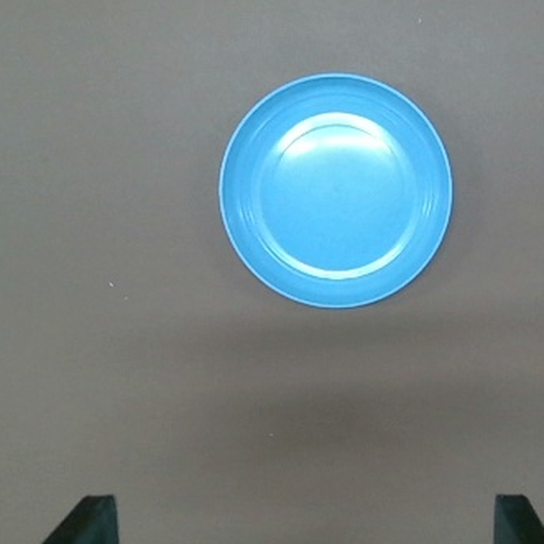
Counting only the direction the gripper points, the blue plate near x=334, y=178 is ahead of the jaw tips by 40 cm.
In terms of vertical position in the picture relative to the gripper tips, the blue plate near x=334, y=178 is further up.
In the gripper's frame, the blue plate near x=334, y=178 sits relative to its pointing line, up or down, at 11 cm up.
